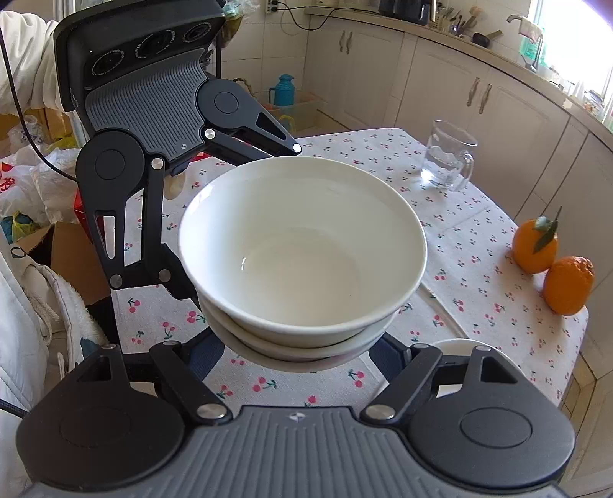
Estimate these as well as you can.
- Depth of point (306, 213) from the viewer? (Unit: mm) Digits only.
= 153
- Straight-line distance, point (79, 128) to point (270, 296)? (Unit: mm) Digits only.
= 966
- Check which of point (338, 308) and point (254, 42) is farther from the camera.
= point (254, 42)
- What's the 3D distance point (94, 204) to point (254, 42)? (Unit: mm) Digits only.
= 1799
